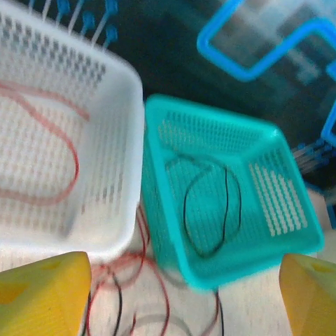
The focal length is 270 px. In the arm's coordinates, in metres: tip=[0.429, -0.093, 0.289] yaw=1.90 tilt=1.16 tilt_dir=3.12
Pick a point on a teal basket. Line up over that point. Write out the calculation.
Teal basket: pixel (166, 231)
Spot straight below the gripper: (20, 311)
Gap right in the picture ≈ 0.110 m
Gap up in the picture ≈ 0.083 m
Picture right, in the arm's axes = (cos(yaw), sin(yaw)) = (cos(1.90), sin(1.90)) = (-0.323, 0.946)
Picture up, in the arm's axes = (-sin(yaw), cos(yaw)) = (-0.946, -0.323)
Move = gap right × picture right + gap up × picture up = 0.110 × (-0.323, 0.946) + 0.083 × (-0.946, -0.323) = (-0.114, 0.077) m
Goal = tip + move = (0.429, -0.093) + (-0.114, 0.077) = (0.315, -0.016) m
Length of the move = √((-0.114)² + 0.077²) = 0.138 m
Lined up already (within 0.02 m)? 0.138 ≥ 0.02, so no
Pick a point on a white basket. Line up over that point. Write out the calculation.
White basket: pixel (114, 238)
Spot straight below the gripper: (20, 311)
Gap right in the picture ≈ 0.048 m
Gap up in the picture ≈ 0.063 m
Picture right, in the arm's axes = (cos(yaw), sin(yaw)) = (cos(1.90), sin(1.90)) = (-0.323, 0.946)
Picture up, in the arm's axes = (-sin(yaw), cos(yaw)) = (-0.946, -0.323)
Move = gap right × picture right + gap up × picture up = 0.048 × (-0.323, 0.946) + 0.063 × (-0.946, -0.323) = (-0.075, 0.025) m
Goal = tip + move = (0.429, -0.093) + (-0.075, 0.025) = (0.354, -0.068) m
Length of the move = √((-0.075)² + 0.025²) = 0.079 m
Lined up already (within 0.02 m)? 0.079 ≥ 0.02, so no
